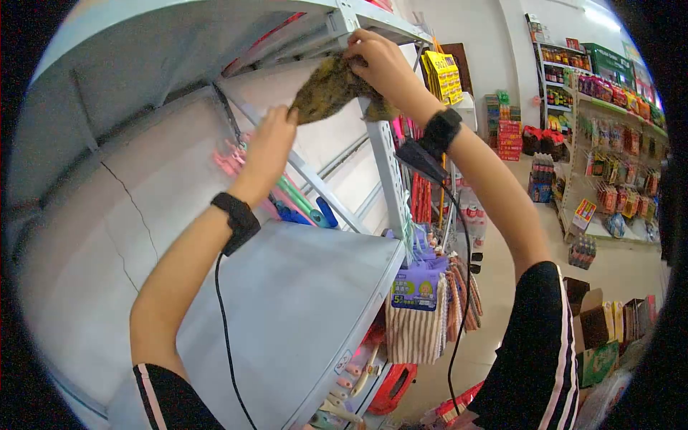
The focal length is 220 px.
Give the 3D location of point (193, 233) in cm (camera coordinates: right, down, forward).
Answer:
(-16.8, 2.6, 20.8)

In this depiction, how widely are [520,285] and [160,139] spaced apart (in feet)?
2.991

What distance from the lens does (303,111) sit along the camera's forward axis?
0.340 metres

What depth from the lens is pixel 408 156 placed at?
0.252 metres

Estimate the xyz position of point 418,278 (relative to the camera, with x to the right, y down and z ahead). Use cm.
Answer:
(18.4, 16.4, 48.7)

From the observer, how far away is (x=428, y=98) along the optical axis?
226 mm

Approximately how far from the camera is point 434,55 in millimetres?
921

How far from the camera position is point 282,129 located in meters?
0.280

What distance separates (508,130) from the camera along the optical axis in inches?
106.36

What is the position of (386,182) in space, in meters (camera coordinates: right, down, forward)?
(0.088, -0.055, 0.421)

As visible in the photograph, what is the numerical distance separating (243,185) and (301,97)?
18.6 cm

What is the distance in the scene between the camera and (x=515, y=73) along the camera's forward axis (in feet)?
7.523

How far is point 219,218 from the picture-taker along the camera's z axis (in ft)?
0.738

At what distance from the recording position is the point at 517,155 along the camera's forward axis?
2758 mm
